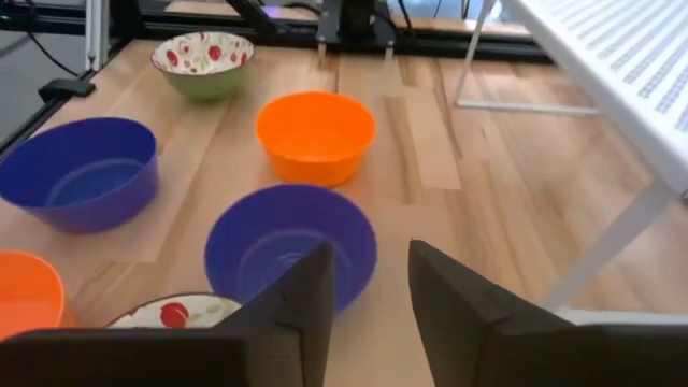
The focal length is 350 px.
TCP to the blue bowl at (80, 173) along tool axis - 22.9 cm
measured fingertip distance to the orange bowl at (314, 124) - 31.5 cm
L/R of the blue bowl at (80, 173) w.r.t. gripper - left
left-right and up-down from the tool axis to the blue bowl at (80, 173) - left by 26.8 cm, down by 4.2 cm
